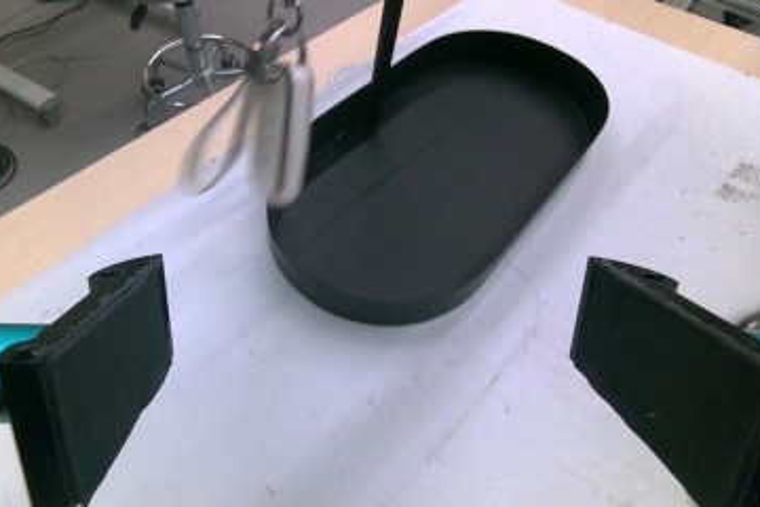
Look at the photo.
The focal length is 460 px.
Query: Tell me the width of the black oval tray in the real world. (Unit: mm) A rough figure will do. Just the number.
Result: 154
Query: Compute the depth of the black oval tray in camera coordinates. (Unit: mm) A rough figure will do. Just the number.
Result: 322
